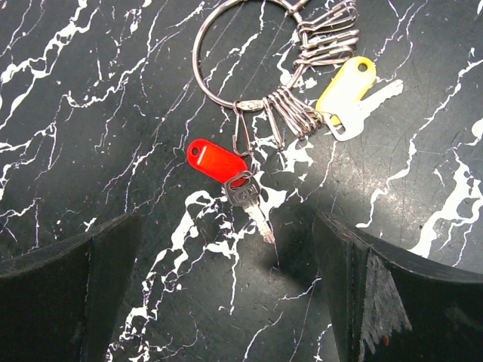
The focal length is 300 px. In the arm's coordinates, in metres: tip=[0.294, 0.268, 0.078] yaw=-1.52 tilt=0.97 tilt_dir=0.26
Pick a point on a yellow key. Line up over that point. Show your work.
Yellow key: pixel (345, 89)
Going straight down, the gripper lands at: (252, 213)
Offset right in the picture ~ 0.062 m
Offset up in the picture ~ 0.081 m
Picture right, in the arm's axes = (cos(yaw), sin(yaw)) = (cos(-1.52), sin(-1.52)) = (0.051, -0.999)
Picture up, in the arm's axes = (-sin(yaw), cos(yaw)) = (0.999, 0.051)
Move = offset right * picture right + offset up * picture up = 0.062 * (0.051, -0.999) + 0.081 * (0.999, 0.051) = (0.084, -0.058) m
Target = tip + move = (0.294, 0.268) + (0.084, -0.058) = (0.378, 0.210) m
Distance to move = sqrt(0.084**2 + (-0.058)**2) = 0.102 m
Already lined up (within 0.02 m)? 0.102 >= 0.02, so no
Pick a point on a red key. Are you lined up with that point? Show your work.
Red key: pixel (217, 160)
Going straight down, the gripper lands at: (252, 213)
Offset right in the picture ~ -0.024 m
Offset up in the picture ~ 0.037 m
Picture right, in the arm's axes = (cos(yaw), sin(yaw)) = (cos(-1.52), sin(-1.52)) = (0.051, -0.999)
Picture up, in the arm's axes = (-sin(yaw), cos(yaw)) = (0.999, 0.051)
Move = offset right * picture right + offset up * picture up = -0.024 * (0.051, -0.999) + 0.037 * (0.999, 0.051) = (0.036, 0.026) m
Target = tip + move = (0.294, 0.268) + (0.036, 0.026) = (0.330, 0.294) m
Distance to move = sqrt(0.036**2 + 0.026**2) = 0.044 m
Lined up (within 0.02 m)? 0.044 >= 0.02, so no
